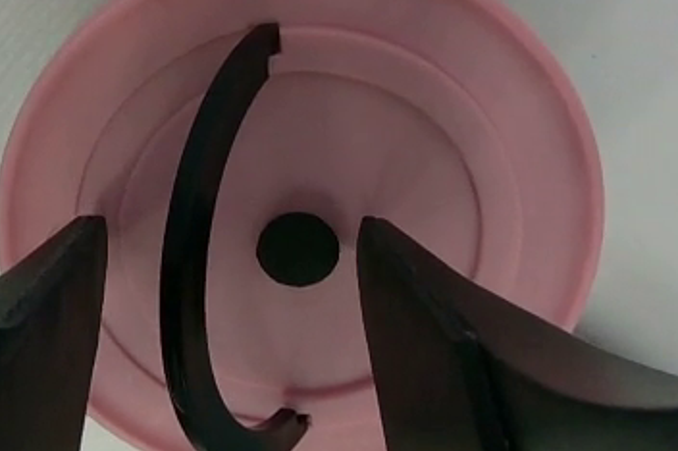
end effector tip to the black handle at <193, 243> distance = 1.0 inches
